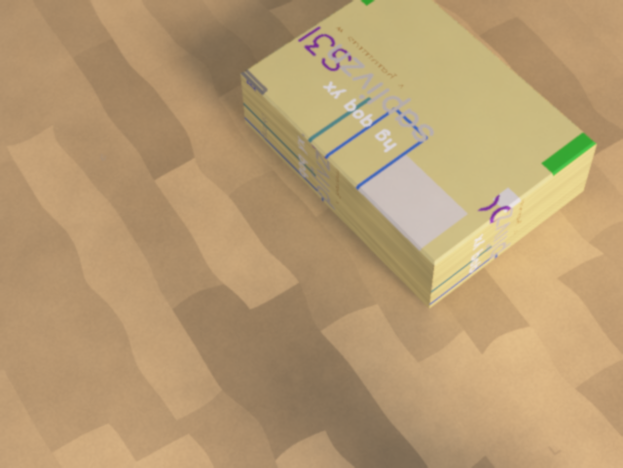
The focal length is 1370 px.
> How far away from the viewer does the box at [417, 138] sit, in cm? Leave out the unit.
41.1
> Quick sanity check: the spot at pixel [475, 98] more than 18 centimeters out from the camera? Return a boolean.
true
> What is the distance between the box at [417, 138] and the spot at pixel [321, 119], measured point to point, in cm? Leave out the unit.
3.0
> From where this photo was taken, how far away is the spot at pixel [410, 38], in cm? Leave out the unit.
43.1
